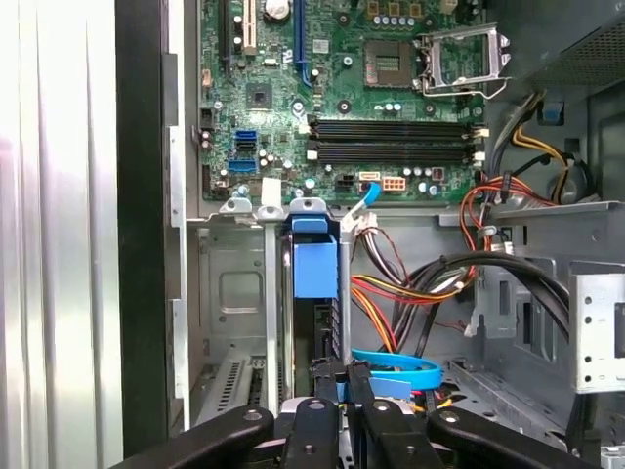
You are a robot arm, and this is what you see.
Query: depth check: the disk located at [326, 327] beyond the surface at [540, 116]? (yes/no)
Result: No.
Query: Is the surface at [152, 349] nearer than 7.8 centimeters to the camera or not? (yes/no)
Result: No.
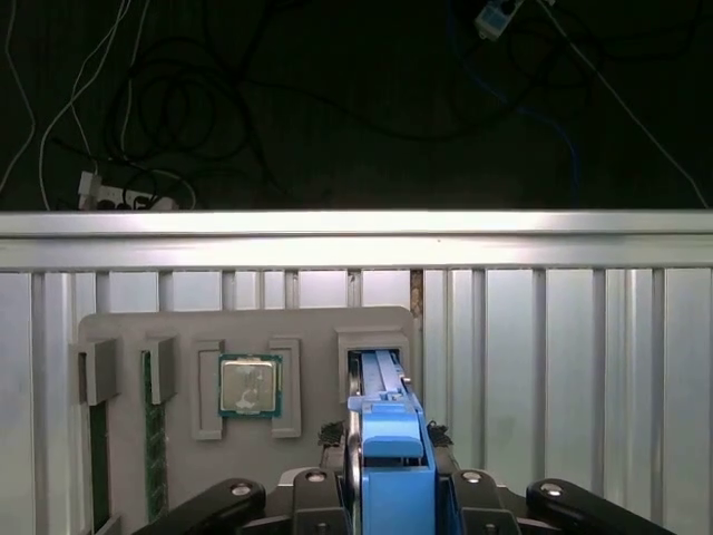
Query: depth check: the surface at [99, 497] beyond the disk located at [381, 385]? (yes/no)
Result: Yes.
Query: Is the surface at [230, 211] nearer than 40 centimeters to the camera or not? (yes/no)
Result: Yes.
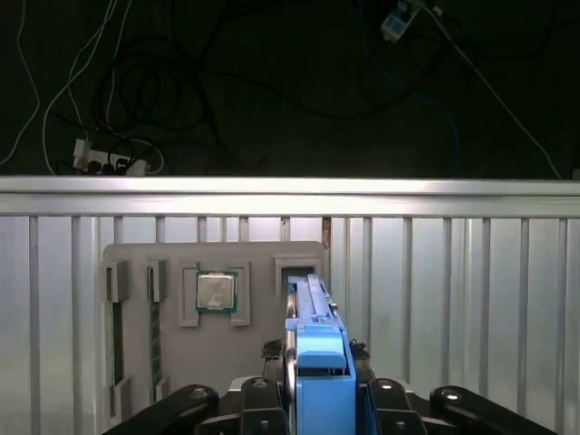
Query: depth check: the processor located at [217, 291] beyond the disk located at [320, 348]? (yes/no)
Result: Yes.
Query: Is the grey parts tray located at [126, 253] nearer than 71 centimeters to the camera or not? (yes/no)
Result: Yes.
